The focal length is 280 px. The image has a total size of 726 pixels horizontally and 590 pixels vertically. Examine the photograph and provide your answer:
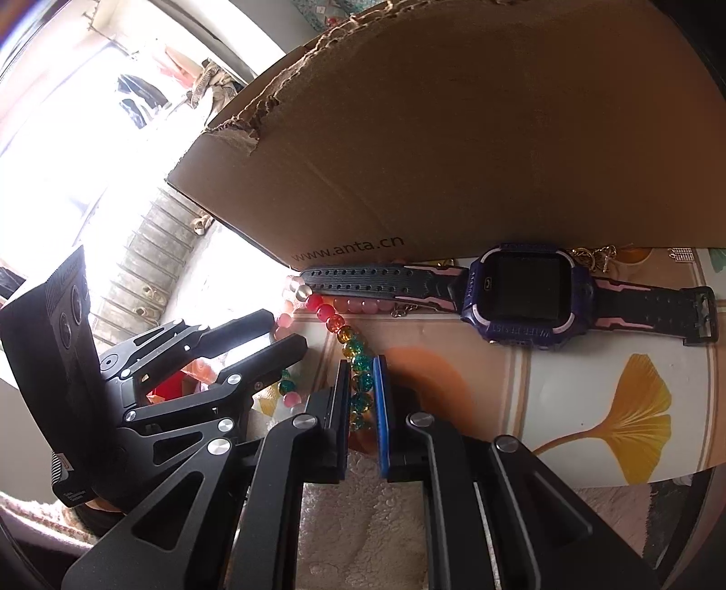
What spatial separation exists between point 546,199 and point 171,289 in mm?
2596

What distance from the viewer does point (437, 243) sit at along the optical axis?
0.434ft

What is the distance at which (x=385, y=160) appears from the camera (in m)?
0.090

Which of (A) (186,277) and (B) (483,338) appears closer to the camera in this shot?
(B) (483,338)

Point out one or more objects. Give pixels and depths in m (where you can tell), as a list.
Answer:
- purple watch (527,295): 0.094 m
- gold chain (595,257)

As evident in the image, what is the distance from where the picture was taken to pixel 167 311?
74.62 inches

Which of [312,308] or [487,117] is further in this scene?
[312,308]

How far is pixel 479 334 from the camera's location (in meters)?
0.103

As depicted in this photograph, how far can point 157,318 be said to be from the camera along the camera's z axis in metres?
1.928

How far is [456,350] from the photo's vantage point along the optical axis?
0.116 meters

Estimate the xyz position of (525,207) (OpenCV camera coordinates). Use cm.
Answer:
(6.6, -3.7, 9.4)

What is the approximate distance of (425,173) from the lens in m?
0.092

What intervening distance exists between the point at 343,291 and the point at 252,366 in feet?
0.206

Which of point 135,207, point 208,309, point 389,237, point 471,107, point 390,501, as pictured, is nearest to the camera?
point 471,107

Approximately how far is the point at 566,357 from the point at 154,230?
8.661 ft

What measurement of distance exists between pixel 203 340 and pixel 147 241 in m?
2.451

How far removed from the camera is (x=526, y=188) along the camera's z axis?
3.32 inches

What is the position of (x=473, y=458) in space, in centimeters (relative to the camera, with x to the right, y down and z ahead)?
(3.3, 4.7, 6.8)
